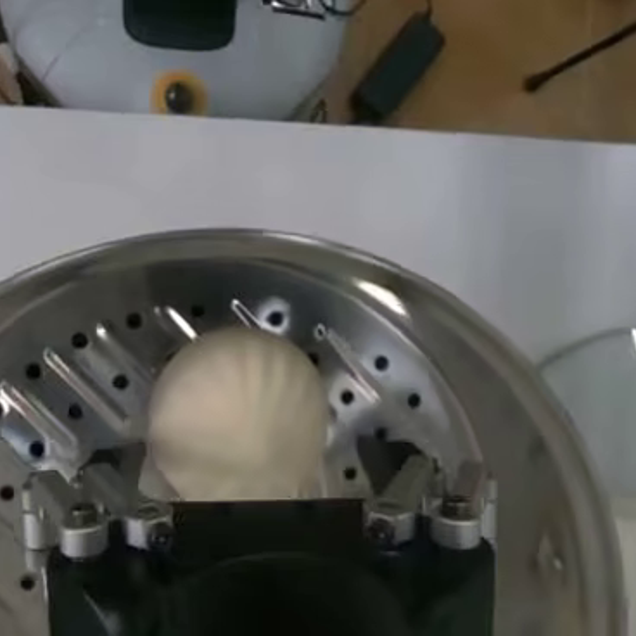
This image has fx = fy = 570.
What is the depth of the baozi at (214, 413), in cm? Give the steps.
Actual size ≈ 7.1 cm
Edge pixels: (149, 413), (329, 413)
Size in the image = 329 − 149 = 180 px
Distance from the camera = focal length × actual size ÷ size in the image = 570 × 7.1 ÷ 180 = 22.5 cm
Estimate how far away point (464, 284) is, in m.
0.428
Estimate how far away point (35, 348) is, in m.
0.241
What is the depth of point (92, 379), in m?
0.248
